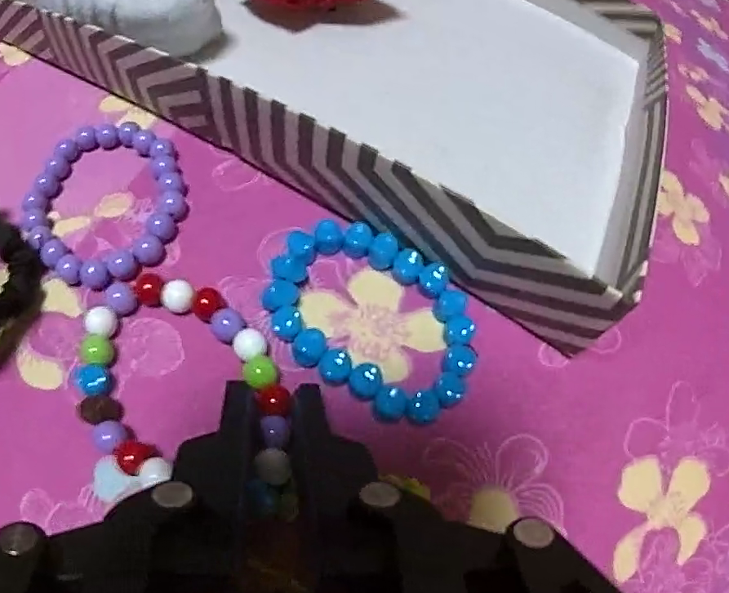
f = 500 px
Estimate the true distance between point (325, 453) and point (563, 100).
(A) 11.7 inches
(B) 8.0 inches
(C) 5.5 inches
Answer:
(B) 8.0 inches
Estimate the true distance between point (304, 406) and point (22, 541).
(A) 2.6 inches
(B) 0.7 inches
(C) 1.4 inches
Answer:
(A) 2.6 inches
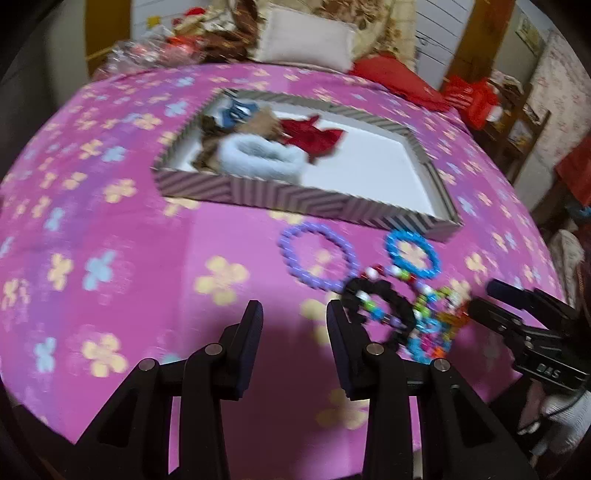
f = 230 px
Estimate the true distance between point (311, 350) and point (215, 160).
(A) 7.4 inches
(B) 11.3 inches
Answer:
(A) 7.4 inches
Estimate the true distance between point (458, 249) and point (123, 204).
(A) 10.8 inches
(B) 32.2 inches
(C) 22.4 inches
(D) 15.5 inches
Answer:
(D) 15.5 inches
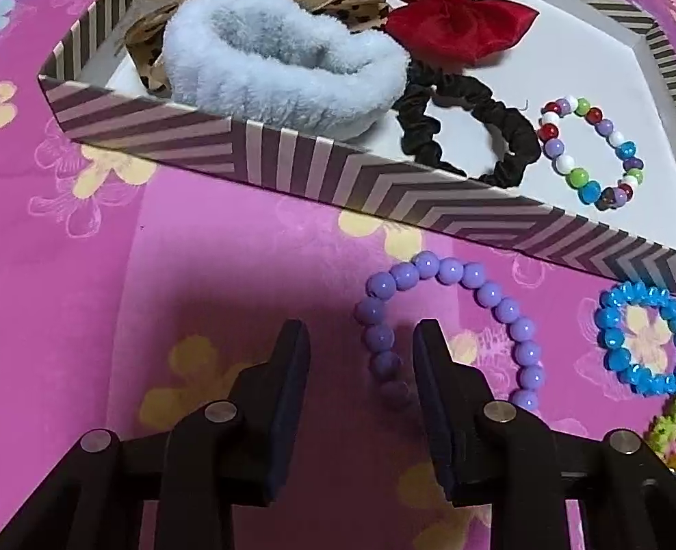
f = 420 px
Estimate the true distance between point (538, 353) and point (360, 445).
(A) 4.2 inches
(B) 2.7 inches
(C) 1.1 inches
(D) 1.8 inches
Answer:
(B) 2.7 inches
Estimate the true distance between point (358, 471) and point (359, 346).
(A) 2.6 inches
(B) 1.0 inches
(C) 1.6 inches
Answer:
(C) 1.6 inches
